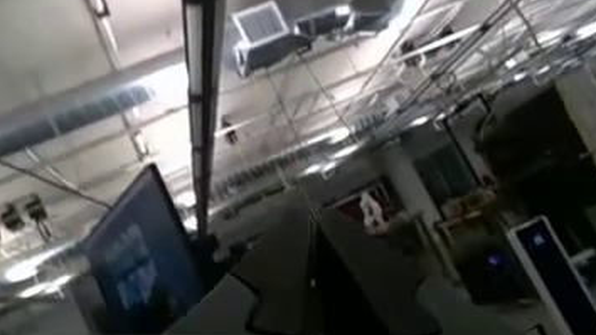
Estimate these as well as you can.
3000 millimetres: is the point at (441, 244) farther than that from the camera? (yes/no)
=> yes
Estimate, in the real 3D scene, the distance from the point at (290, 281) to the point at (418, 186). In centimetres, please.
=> The Euclidean distance from the point at (290, 281) to the point at (418, 186) measures 472.6 centimetres.
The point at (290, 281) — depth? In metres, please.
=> Measured from the camera, the point at (290, 281) is 0.074 metres away.
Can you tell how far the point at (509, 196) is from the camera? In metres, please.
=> The distance between the lens and the point at (509, 196) is 4.713 metres.
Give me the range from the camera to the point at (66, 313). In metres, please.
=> The depth of the point at (66, 313) is 4.368 metres.
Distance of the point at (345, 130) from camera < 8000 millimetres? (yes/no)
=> yes
